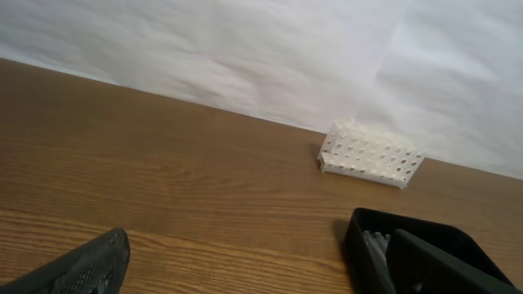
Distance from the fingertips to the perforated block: 445 millimetres.
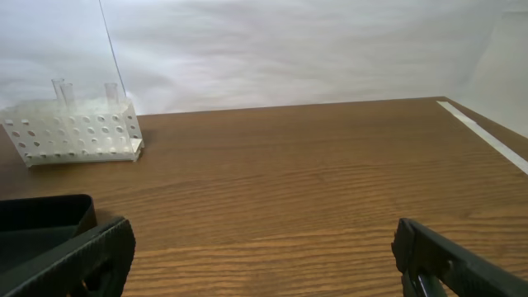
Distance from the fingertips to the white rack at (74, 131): 440 millimetres.
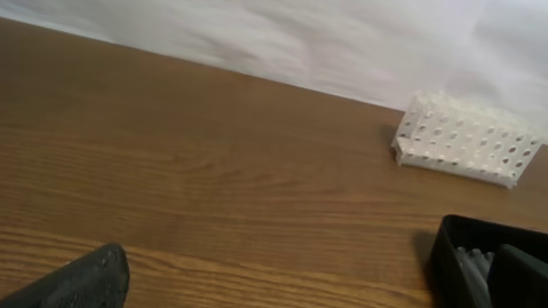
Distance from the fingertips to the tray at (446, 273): 272 millimetres.
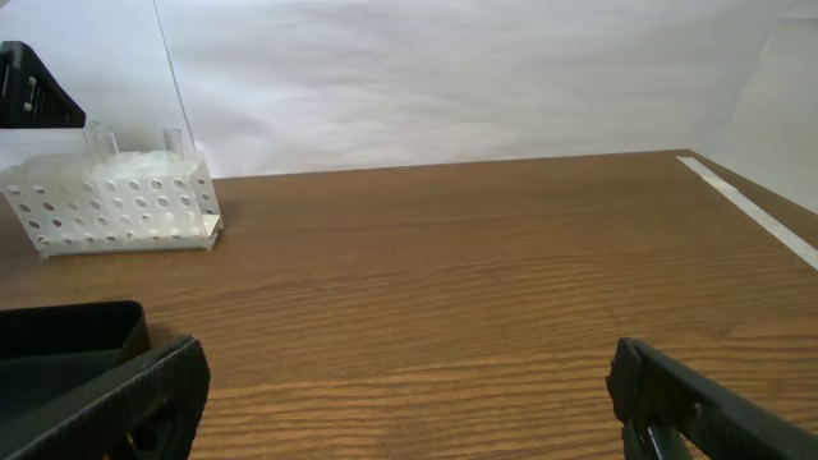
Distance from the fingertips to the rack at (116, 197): 435 millimetres.
